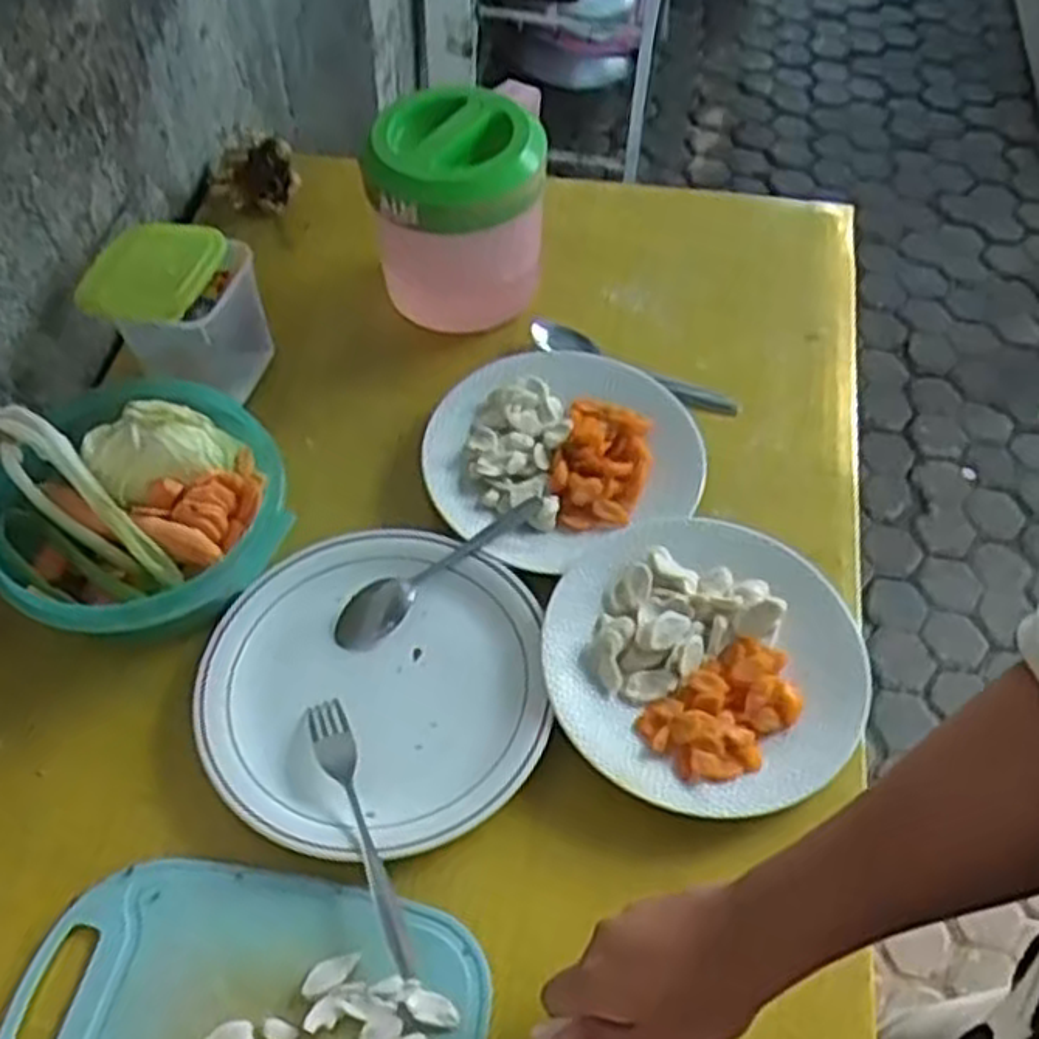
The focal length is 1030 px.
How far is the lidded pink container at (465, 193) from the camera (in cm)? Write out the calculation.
Opposite edges: (454, 85), (454, 334)
Physical span ≈ 19.4 cm
Span in the image = 334 − 85 = 249 px
Depth = focal length × physical span / span in the image = 1030 × 19.4 / 249 = 80.2 cm
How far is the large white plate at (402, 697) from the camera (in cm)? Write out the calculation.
Opposite edges: (191, 699), (549, 701)
Physical span ≈ 22.5 cm
Span in the image = √((549 − 191)² + (701 − 699)²) = 358 px
Depth = focal length × physical span / span in the image = 1030 × 22.5 / 358 = 64.7 cm
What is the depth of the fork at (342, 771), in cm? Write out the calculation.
Opposite edges: (326, 700), (403, 979)
Physical span ≈ 16.7 cm
Span in the image = √((403 − 326)² + (979 − 700)²) = 289 px
Depth = focal length × physical span / span in the image = 1030 × 16.7 / 289 = 59.5 cm
